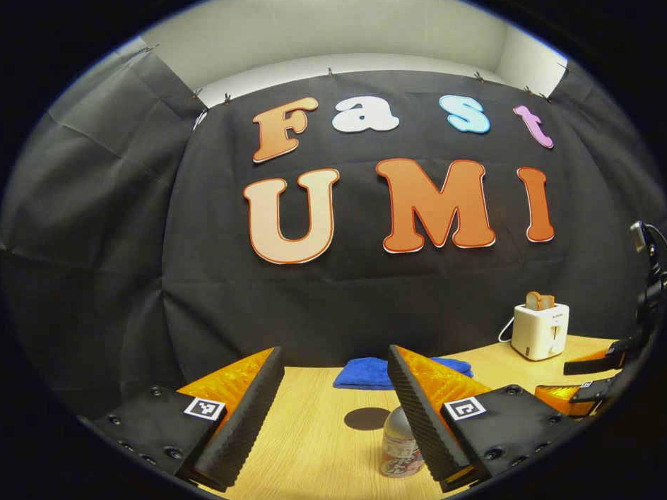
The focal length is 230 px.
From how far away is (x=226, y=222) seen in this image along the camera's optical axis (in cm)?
56.3

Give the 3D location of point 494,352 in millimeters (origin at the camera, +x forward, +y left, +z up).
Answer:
(419, -421, -301)

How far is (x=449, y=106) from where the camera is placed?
51.1 centimetres

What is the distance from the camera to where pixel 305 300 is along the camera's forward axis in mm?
520

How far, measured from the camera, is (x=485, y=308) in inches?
18.55

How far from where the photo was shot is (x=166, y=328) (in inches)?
19.09

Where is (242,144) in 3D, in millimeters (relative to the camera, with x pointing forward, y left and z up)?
(609, 288, 385)

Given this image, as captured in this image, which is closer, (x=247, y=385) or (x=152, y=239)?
(x=247, y=385)

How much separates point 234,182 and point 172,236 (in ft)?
0.879

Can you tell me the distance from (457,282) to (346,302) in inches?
10.72

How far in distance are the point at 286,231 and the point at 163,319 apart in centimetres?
46.9

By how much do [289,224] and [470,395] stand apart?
52.7cm

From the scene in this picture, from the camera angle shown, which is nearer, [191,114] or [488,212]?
[488,212]

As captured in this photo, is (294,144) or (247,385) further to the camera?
(294,144)

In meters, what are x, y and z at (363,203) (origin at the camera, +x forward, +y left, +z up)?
(0.515, -0.070, 0.123)

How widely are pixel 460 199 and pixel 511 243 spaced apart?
20.0 centimetres

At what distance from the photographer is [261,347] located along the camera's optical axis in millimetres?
532

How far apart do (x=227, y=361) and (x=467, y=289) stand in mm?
685

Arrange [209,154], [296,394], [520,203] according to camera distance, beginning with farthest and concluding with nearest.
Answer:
1. [209,154]
2. [520,203]
3. [296,394]

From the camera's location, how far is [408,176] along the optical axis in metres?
0.502

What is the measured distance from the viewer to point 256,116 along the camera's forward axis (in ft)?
2.063

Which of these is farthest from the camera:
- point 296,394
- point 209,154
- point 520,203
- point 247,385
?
point 209,154

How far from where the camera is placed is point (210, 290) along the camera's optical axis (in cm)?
54.0
